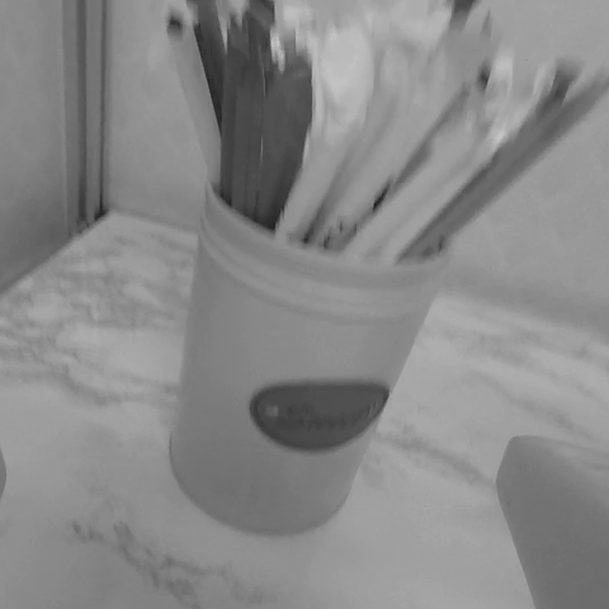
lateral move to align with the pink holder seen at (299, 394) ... 1.8 cm to the right
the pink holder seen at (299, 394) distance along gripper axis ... 8.1 cm
